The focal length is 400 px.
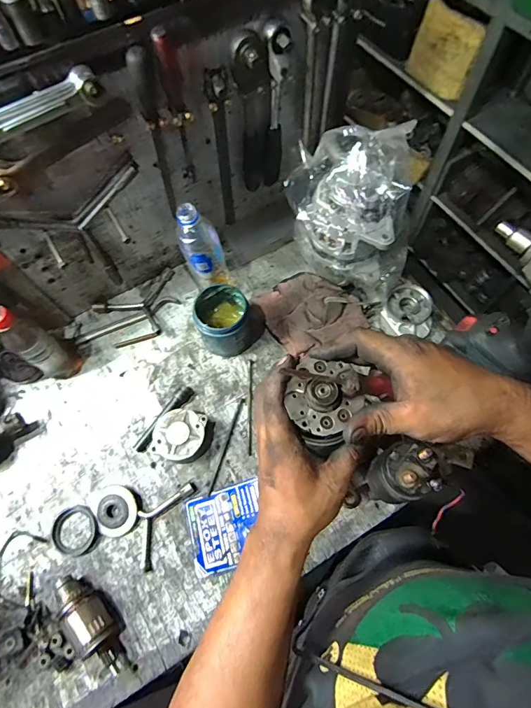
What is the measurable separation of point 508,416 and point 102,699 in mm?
601

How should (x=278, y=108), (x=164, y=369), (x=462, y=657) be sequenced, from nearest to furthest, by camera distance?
(x=462, y=657)
(x=278, y=108)
(x=164, y=369)

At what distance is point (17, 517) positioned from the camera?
2.002ft

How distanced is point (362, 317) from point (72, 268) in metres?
0.502

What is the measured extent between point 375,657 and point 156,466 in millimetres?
421

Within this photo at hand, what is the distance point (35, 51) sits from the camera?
0.406m

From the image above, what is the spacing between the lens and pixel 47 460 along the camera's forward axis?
647 mm

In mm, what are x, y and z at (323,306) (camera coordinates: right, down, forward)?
(102, -83, 698)

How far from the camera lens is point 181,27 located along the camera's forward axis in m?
0.451

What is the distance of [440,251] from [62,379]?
150.0cm

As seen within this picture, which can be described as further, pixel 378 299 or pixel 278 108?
pixel 378 299

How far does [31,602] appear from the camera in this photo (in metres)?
0.554

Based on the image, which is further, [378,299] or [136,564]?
[378,299]

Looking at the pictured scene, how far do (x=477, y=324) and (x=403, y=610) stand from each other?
0.379 m

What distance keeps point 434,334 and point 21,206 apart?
2.210 feet

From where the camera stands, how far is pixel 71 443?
65.7 centimetres

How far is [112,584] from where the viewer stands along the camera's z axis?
0.571m

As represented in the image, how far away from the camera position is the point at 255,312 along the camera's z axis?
741 mm

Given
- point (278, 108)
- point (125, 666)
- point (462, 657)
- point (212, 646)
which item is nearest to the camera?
point (462, 657)

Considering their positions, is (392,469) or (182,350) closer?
(392,469)

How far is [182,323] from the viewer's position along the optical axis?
740 mm

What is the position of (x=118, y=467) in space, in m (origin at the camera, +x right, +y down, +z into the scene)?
(-0.235, 0.182, 0.637)

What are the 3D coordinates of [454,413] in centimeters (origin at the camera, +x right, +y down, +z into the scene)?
(14.7, 4.6, 31.0)
